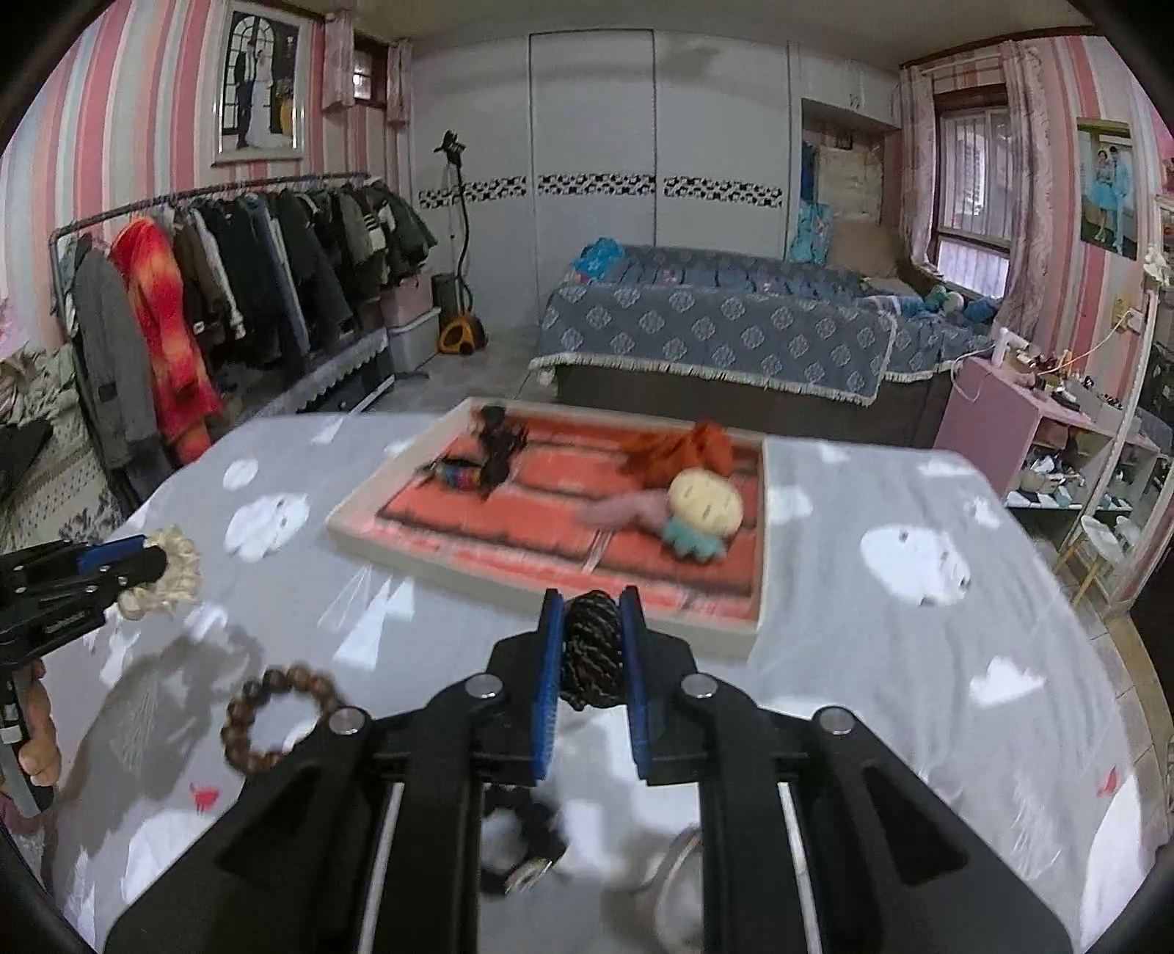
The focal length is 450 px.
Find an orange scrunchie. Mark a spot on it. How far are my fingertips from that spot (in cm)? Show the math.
Where the fingertips would meet: pixel (591, 606), depth ≈ 12.9 cm
Orange scrunchie: pixel (662, 455), depth ≈ 40.4 cm
Ahead = object depth - fingertip depth = 40.4 - 12.9 = 27.5 cm
Right of the fingertips ≈ 6.6 cm
Down from the fingertips ≈ -6.1 cm
Distance = √(ahead² + right² + down²) = √(27.5² + 6.6² + (-6.1)²) = 28.9 cm
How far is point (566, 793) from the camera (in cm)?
19.0
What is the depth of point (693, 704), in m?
0.07
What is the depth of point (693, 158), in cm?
263.1
